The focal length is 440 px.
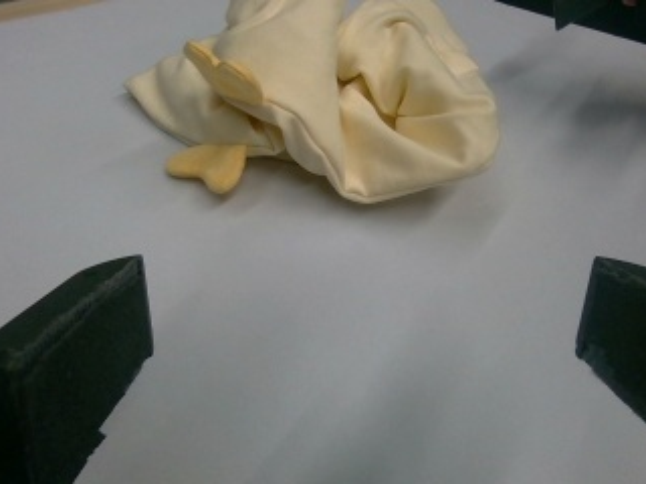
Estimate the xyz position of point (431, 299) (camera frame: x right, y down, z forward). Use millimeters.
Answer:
(48, 25, 193)

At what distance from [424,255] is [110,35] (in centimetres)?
30.3

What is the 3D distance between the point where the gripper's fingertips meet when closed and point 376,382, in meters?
0.067

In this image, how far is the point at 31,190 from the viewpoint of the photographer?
212mm

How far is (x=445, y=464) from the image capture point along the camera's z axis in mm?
145

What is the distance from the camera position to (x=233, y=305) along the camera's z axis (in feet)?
0.588

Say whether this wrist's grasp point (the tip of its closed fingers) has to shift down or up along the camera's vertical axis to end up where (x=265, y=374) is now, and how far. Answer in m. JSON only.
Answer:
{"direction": "down", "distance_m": 0.041}

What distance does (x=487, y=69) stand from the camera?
37.6 centimetres

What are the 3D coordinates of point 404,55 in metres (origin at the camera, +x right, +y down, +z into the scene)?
(0.044, -0.101, 0.235)

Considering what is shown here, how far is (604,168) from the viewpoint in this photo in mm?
286

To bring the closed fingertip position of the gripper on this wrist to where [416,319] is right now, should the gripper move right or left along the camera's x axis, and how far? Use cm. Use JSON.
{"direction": "right", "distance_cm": 2.9}

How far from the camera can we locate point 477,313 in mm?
191

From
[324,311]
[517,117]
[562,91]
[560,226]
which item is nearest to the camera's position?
[324,311]

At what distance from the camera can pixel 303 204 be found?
227mm

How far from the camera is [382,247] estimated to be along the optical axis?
0.212 metres

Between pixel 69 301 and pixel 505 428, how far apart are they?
5.84 inches

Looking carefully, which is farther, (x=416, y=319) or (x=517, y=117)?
(x=517, y=117)

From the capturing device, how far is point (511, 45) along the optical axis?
42.3 cm

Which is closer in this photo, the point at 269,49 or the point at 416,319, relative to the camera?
the point at 416,319

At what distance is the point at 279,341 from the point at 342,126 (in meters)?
0.115

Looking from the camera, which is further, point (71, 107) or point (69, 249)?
point (71, 107)

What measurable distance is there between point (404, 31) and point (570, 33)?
32.7cm

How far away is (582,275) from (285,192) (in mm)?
155

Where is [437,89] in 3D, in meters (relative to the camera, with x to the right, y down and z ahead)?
(0.057, -0.077, 0.219)

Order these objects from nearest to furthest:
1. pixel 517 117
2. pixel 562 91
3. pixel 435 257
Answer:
pixel 435 257 < pixel 517 117 < pixel 562 91

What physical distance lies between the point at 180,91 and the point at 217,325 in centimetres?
14.3

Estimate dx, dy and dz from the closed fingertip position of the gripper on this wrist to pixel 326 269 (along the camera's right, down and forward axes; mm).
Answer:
(-9, 5, 85)
